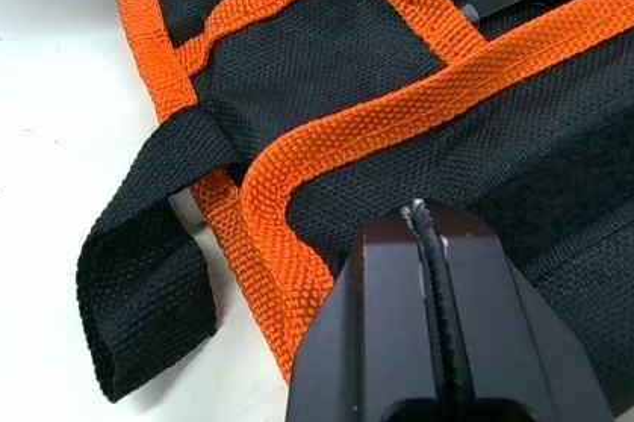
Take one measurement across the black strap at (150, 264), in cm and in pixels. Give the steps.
Actual size ≈ 5.1 cm
Opposite edges: (134, 389), (171, 116)
Size in the image = sqrt((171 - 134)^2 + (389 - 116)^2) = 275 px
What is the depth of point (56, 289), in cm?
11.9
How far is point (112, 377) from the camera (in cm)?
10.0
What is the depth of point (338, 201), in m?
0.108
